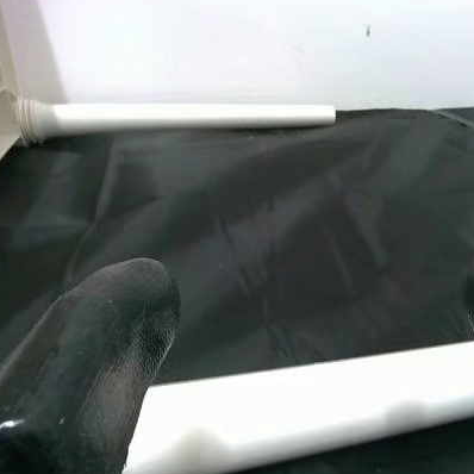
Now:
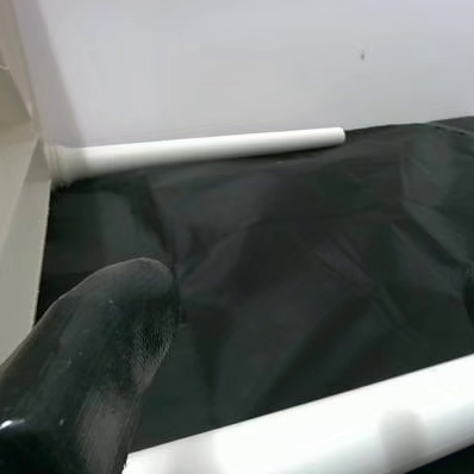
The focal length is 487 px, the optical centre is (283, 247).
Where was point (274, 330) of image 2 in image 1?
hidden
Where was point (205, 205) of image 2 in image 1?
[157, 174]
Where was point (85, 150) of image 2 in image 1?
[57, 107]
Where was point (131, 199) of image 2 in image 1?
[92, 161]
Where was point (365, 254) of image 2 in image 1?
[282, 242]
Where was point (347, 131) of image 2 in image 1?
[339, 111]
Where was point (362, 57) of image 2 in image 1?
[367, 34]
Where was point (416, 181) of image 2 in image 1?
[383, 171]
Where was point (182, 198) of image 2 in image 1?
[140, 165]
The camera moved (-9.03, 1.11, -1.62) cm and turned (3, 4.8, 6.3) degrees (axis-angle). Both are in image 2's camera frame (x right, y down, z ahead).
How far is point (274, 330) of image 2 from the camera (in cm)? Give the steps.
In image 1: hidden, so can't triangulate
Estimated depth ≈ 27.3 cm
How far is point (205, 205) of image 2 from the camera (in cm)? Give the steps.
In image 1: (157, 174)
Lens distortion: small
Corrected for the turn = (157, 174) rotated by (-3, -4.8, -6.3) degrees = (107, 215)
Parallax in x = 107 - 205 = -98 px
Pixels from centre = 107 - 283 = -176 px
Depth = (focal length · move right - pixels from centre · move ahead) / parallax = (487 · (-9.03) - (-176) · (-1.62)) / (-98) = (-4397.61 - 285.12) / (-98) = -4682.73 / (-98) = 47.8 cm
